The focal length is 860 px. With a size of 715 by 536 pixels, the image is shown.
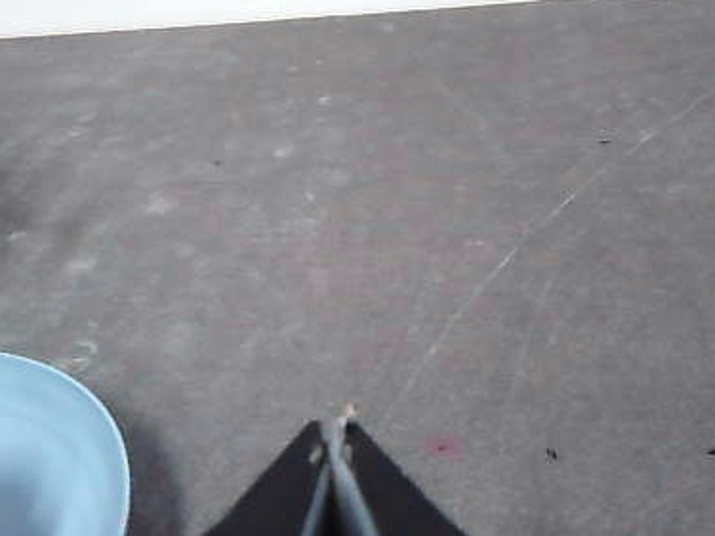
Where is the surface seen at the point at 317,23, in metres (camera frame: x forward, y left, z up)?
(0.725, 0.034, 0.206)

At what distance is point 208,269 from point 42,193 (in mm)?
146

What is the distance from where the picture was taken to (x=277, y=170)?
49.5cm

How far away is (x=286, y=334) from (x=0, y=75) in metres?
0.443

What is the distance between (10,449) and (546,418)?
0.194 meters

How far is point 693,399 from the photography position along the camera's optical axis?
1.013 feet

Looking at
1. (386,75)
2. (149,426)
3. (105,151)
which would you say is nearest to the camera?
(149,426)

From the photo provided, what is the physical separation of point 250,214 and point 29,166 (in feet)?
0.550

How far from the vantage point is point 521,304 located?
366 millimetres

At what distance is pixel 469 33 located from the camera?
0.664 metres

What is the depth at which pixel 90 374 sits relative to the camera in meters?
0.350

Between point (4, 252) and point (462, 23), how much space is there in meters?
0.409

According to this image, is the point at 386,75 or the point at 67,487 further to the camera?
the point at 386,75

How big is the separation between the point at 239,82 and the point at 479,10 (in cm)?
22.3

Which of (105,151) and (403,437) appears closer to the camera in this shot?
(403,437)

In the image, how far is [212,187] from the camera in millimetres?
484

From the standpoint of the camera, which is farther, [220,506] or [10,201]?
[10,201]

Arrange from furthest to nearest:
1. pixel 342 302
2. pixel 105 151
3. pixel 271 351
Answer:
pixel 105 151, pixel 342 302, pixel 271 351

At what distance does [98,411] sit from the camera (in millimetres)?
296

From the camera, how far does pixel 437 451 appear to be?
0.298m

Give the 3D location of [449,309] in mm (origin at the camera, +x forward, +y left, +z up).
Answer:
(367, -39, -18)

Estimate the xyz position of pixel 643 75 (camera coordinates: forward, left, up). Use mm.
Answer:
(561, -183, 124)

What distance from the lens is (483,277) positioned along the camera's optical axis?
385mm
